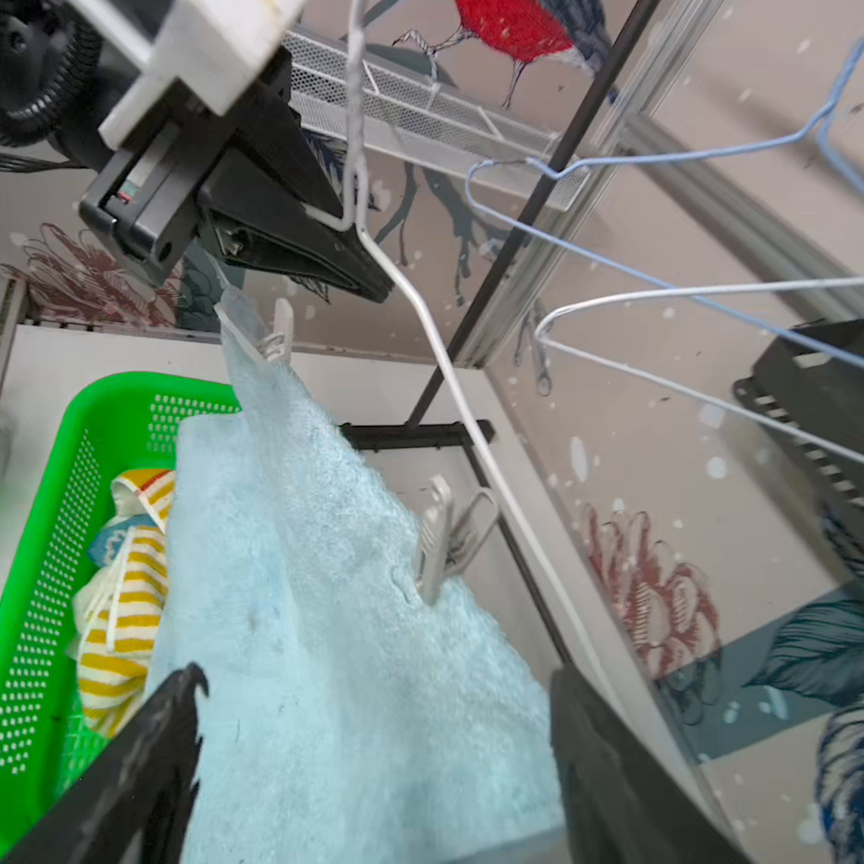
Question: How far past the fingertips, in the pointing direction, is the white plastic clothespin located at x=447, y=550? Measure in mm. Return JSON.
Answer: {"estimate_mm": 105}

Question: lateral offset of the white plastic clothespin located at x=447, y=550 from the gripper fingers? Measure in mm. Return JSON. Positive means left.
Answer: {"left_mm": -29}

